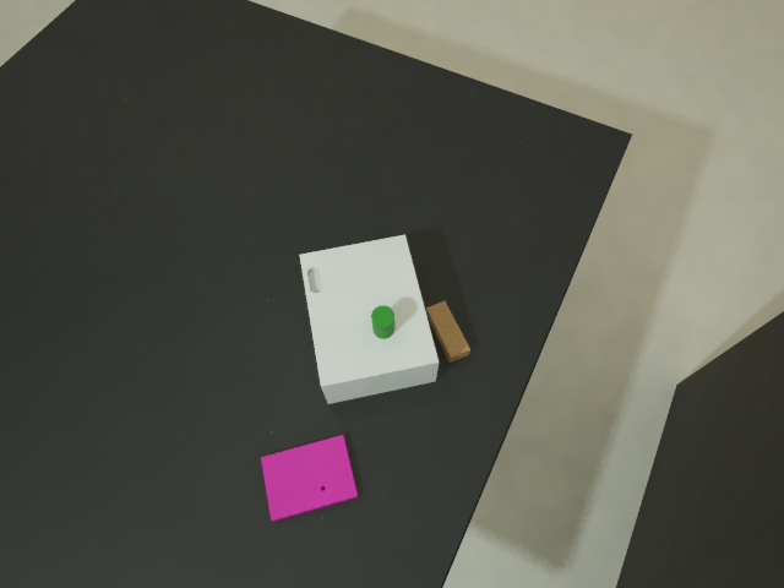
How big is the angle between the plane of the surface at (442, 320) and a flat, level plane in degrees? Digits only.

0

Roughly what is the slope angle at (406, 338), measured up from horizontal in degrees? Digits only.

0

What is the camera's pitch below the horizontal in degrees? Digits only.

64

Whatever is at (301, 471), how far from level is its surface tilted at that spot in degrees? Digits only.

0

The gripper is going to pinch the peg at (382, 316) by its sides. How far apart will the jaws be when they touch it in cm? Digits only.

2

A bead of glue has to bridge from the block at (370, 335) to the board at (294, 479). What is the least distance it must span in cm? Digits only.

4

